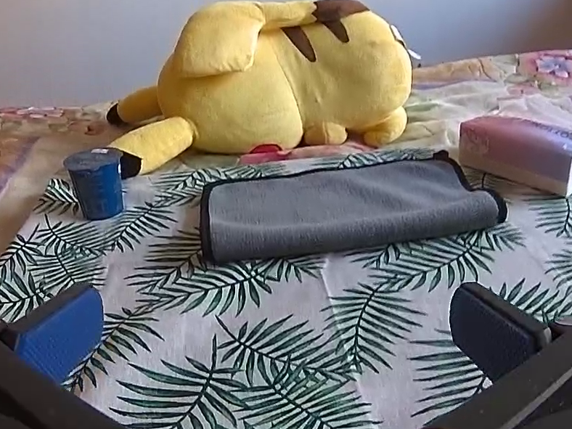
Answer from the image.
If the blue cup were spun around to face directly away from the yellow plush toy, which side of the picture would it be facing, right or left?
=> left
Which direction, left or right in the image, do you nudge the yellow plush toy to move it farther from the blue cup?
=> right
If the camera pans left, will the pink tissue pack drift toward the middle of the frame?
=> no
